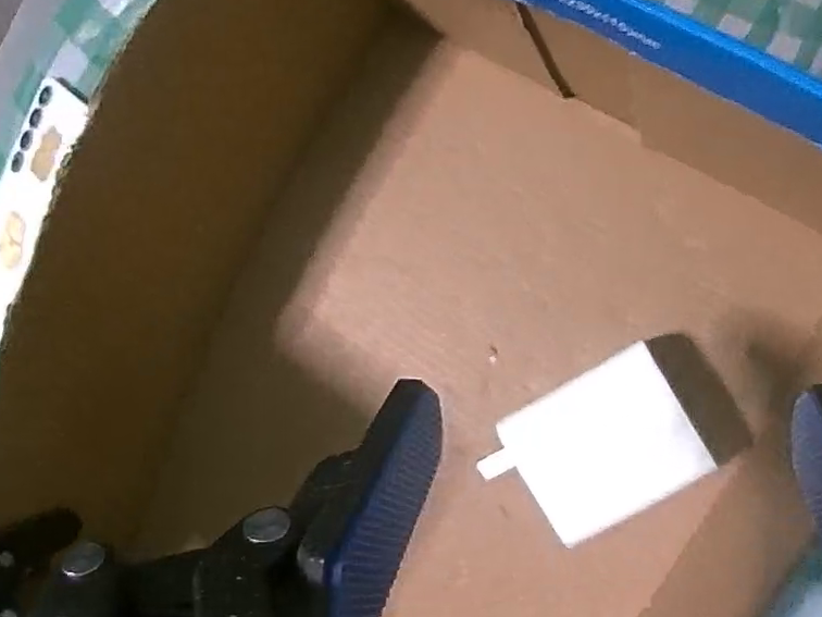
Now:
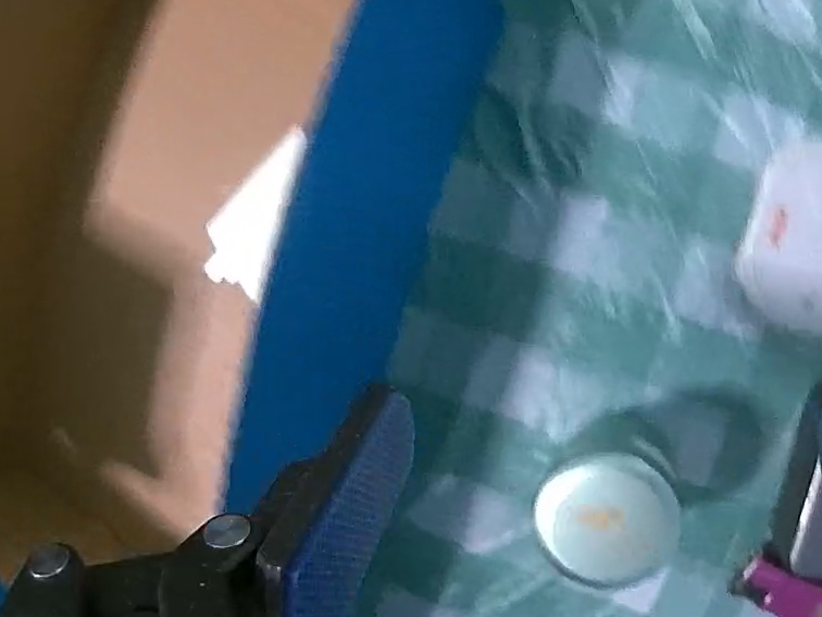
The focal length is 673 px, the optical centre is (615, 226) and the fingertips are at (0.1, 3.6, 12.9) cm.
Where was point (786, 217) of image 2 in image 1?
out of view
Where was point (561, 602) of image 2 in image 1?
out of view
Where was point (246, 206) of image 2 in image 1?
[559, 412]
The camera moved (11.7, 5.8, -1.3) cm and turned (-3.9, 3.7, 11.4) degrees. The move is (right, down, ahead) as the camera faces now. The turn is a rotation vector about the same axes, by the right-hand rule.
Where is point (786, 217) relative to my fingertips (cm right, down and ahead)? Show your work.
Same point in image 1: out of view, so can't triangulate
Estimated depth ≈ 22.1 cm
Right of the camera ≈ 5.8 cm
Down from the camera ≈ -0.3 cm
Offset = (right, down, depth) − fingertips = (5.8, -0.3, 22.1) − (0.1, 3.6, 12.9) = (5.7, -3.9, 9.2) cm
Between the fingers? no
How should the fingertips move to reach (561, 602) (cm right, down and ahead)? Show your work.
Same point in image 1: out of view, so can't triangulate
Estimated depth ≈ 23.2 cm
Right of the camera ≈ -2.1 cm
Down from the camera ≈ 14.7 cm
Offset = (right, down, depth) − fingertips = (-2.1, 14.7, 23.2) − (0.1, 3.6, 12.9) = (-2.2, 11.1, 10.3) cm
Between the fingers? no
